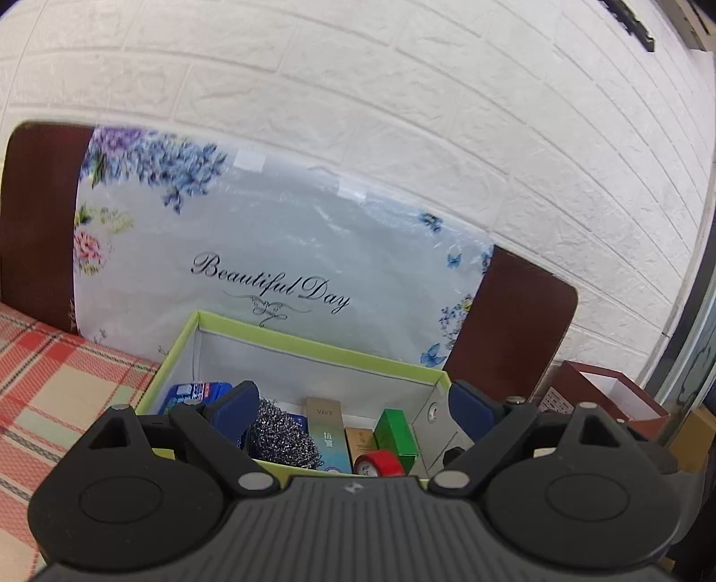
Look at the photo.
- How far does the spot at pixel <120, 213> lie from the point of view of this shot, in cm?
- 27.7 cm
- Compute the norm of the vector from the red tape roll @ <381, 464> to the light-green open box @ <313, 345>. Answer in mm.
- 142 mm
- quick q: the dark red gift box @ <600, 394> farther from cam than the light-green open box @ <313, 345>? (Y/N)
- Y
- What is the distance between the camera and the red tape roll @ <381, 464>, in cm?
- 23.5 cm
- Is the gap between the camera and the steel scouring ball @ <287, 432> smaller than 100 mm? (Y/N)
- N
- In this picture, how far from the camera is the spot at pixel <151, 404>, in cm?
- 19.2 cm
